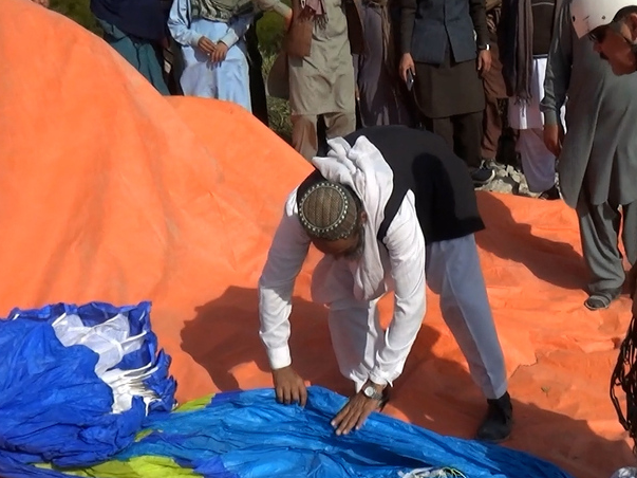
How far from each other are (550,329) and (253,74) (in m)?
2.96

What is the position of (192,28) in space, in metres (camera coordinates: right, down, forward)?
(-0.73, -1.24, 5.82)

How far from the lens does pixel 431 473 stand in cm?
291

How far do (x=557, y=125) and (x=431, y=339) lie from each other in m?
1.31

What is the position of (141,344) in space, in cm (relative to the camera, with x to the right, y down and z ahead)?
(-60, 36, 337)

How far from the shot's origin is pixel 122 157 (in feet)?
14.4

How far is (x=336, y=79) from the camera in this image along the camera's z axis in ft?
18.2

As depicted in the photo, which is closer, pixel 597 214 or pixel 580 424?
pixel 580 424

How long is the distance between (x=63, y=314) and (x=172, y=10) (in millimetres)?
2863

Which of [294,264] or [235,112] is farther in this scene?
[235,112]

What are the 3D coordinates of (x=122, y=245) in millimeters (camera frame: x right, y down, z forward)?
(-816, 30, 4148)

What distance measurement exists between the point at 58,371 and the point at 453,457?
4.14 ft

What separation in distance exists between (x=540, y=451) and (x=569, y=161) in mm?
1538

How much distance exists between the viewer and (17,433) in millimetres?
2938

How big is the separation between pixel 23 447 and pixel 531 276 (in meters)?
2.56

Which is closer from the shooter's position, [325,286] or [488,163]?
[325,286]

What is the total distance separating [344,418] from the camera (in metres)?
3.02

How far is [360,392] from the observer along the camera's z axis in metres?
3.02

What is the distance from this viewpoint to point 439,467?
2946 millimetres

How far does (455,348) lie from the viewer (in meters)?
3.85

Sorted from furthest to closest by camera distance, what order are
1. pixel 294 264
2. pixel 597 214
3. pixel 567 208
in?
pixel 567 208 → pixel 597 214 → pixel 294 264

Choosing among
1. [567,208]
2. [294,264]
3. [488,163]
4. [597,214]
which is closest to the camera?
[294,264]

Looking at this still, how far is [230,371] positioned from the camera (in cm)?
373
